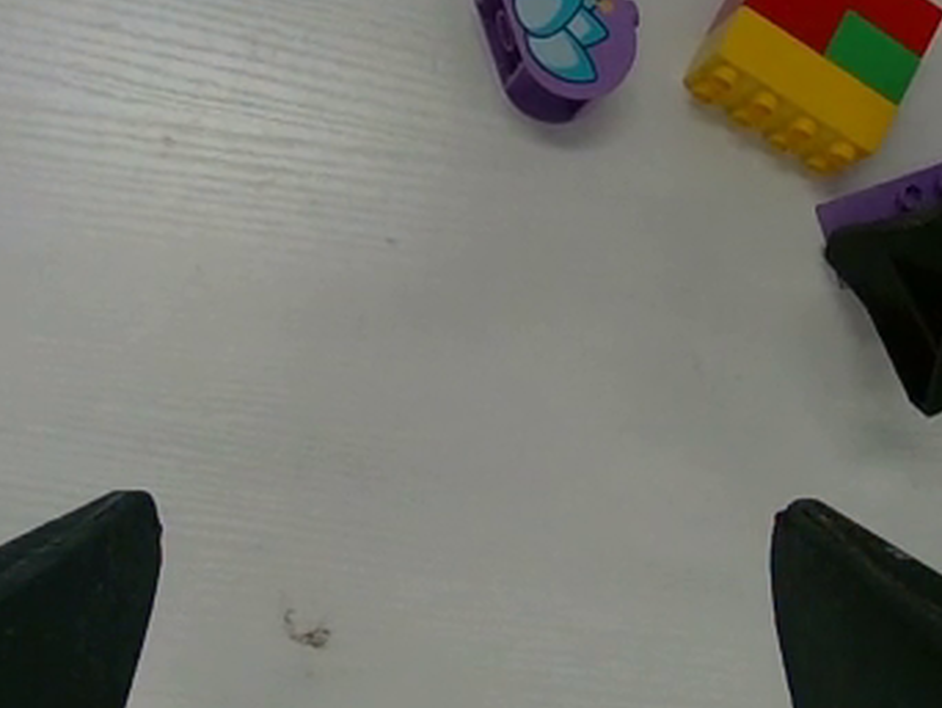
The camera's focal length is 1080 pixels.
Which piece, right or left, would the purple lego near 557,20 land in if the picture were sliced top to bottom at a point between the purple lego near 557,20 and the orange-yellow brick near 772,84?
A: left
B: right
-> A
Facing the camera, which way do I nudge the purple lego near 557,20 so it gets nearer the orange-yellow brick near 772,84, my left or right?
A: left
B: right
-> A
